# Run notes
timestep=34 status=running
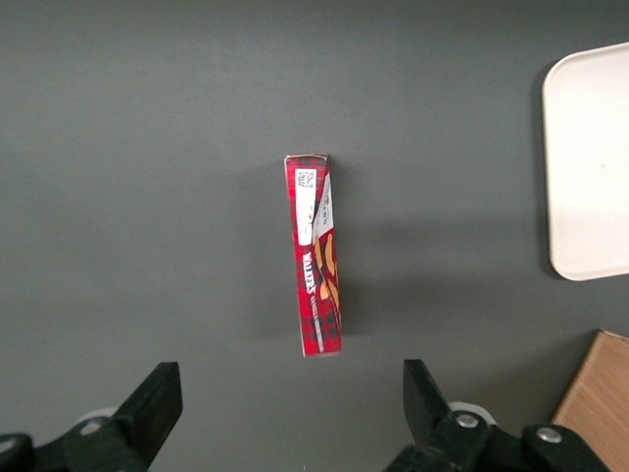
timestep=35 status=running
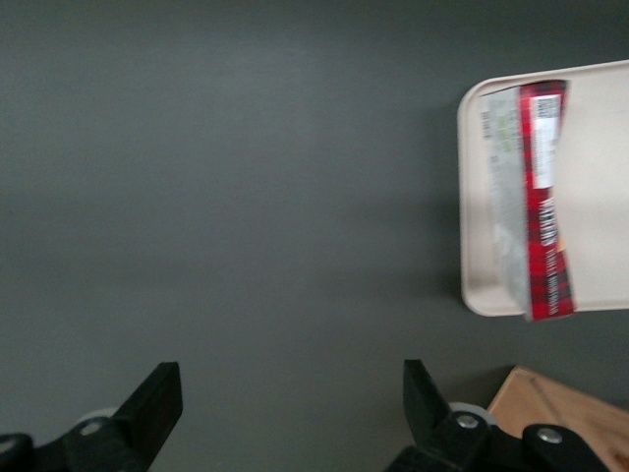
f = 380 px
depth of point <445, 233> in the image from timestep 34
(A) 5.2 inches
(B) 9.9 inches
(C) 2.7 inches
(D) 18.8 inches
D
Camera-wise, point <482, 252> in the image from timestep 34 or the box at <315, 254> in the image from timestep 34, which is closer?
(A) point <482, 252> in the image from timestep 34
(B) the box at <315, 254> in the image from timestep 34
B
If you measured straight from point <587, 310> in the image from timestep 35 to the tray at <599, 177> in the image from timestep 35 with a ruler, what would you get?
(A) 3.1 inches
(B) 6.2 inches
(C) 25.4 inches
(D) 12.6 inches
B
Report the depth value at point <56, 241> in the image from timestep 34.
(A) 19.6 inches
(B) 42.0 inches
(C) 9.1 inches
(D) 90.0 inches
A
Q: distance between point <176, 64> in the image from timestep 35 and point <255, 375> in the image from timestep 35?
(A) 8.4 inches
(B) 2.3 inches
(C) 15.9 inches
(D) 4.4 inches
C
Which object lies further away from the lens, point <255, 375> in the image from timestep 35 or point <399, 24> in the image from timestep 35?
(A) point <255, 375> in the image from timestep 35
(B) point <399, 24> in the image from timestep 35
A
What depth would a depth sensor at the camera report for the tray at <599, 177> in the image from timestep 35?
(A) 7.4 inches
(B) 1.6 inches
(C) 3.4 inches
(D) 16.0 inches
D
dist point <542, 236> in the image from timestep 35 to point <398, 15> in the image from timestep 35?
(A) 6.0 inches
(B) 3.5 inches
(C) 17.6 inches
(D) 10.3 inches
D
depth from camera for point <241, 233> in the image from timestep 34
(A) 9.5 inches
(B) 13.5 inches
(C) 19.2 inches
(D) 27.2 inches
C
